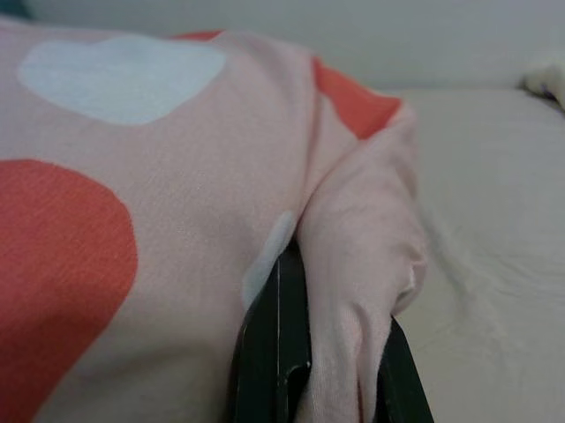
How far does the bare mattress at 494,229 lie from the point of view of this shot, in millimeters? Roughly 517 millimeters from the viewpoint.
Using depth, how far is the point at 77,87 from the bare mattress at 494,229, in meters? It's about 0.567 meters.
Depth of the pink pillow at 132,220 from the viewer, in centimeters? About 6.9 centimeters from the camera.
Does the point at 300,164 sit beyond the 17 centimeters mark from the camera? no
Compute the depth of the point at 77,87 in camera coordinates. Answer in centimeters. Its depth is about 8.5 centimeters.
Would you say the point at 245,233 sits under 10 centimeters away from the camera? yes
